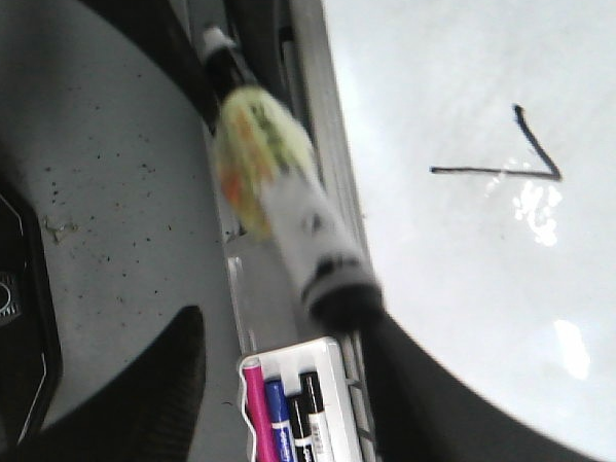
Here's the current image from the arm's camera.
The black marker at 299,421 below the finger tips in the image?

Yes.

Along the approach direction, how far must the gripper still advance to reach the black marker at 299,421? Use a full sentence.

Along where the gripper points, the separation between its tips and the black marker at 299,421 is 221 mm.

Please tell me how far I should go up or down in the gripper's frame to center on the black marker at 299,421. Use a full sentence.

The up/down offset of the black marker at 299,421 from the tool axis, in the tool frame, is 235 mm down.

